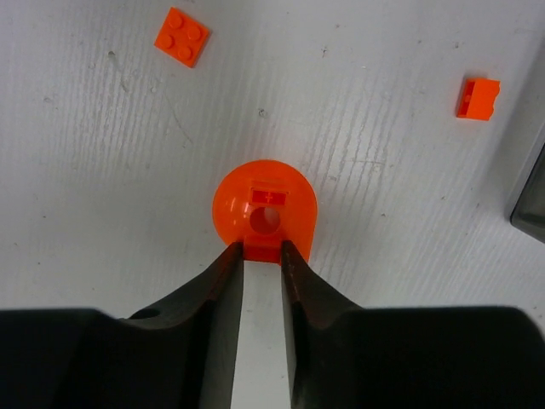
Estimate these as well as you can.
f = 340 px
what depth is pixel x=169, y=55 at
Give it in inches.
5.2 inches
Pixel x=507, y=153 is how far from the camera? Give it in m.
0.148 metres
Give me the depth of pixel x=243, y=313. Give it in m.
0.171 metres
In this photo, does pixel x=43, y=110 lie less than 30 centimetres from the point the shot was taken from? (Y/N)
Y
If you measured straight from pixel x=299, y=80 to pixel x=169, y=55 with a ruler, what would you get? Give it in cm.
5.3 centimetres
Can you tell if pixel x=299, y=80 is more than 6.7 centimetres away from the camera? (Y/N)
Y
